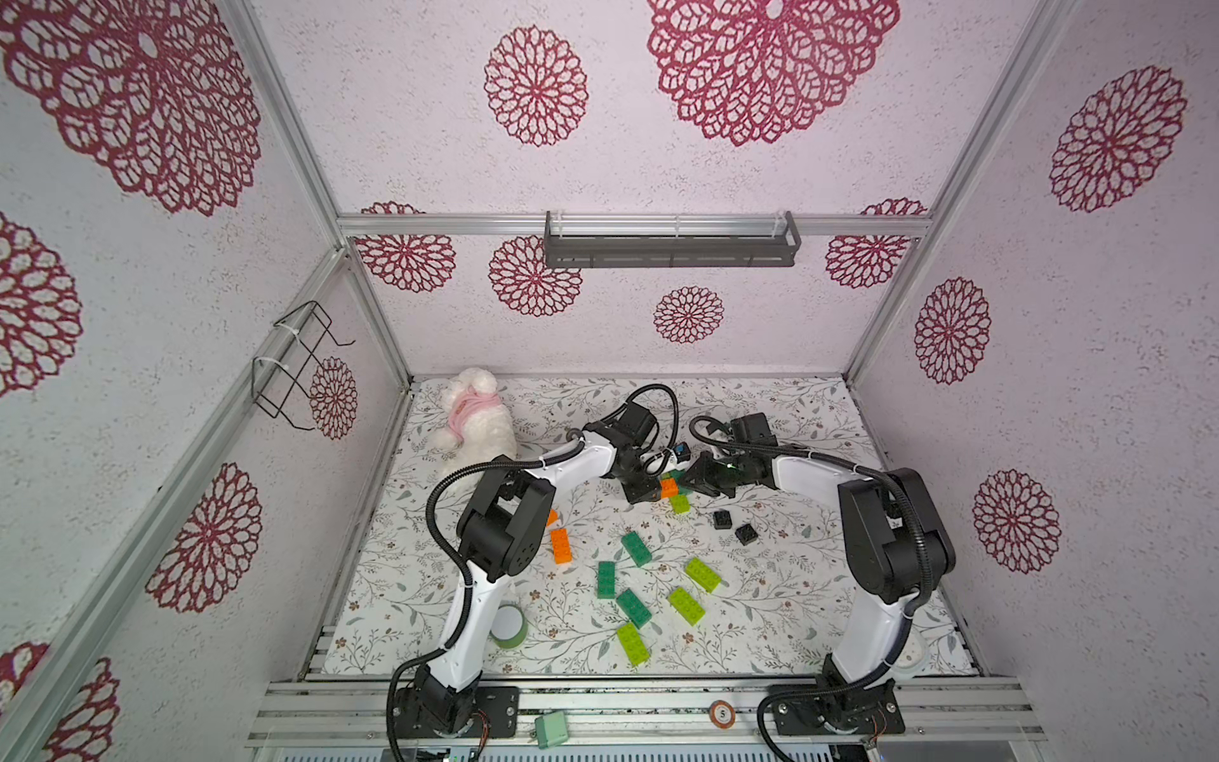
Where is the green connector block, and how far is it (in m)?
(553, 723), 0.732 m
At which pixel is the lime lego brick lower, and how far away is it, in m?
(689, 607), 0.849 m
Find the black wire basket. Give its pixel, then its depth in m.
(270, 383), 0.736 m
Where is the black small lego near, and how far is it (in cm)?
(746, 534), 94.1 cm
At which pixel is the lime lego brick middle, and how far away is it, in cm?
(699, 572), 89.3 cm
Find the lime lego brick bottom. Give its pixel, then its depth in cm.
(633, 644), 80.8 cm
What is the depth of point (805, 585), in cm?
89.2
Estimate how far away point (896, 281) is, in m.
1.052
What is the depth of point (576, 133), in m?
0.831
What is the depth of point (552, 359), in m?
1.244
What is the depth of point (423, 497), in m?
1.016
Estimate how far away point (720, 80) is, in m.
0.774
